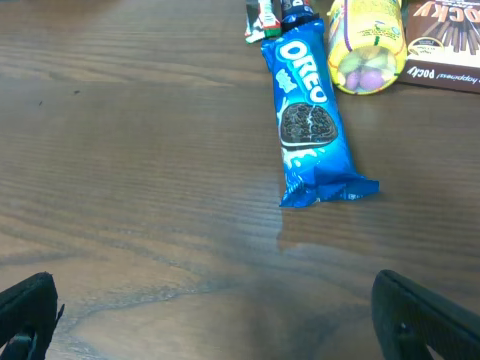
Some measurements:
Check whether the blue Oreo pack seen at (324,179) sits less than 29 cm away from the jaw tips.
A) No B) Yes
B)

